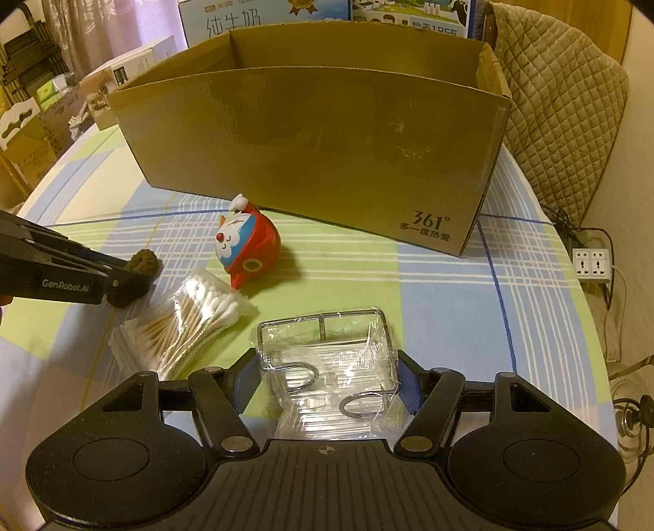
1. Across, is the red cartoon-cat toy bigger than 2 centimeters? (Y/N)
Y
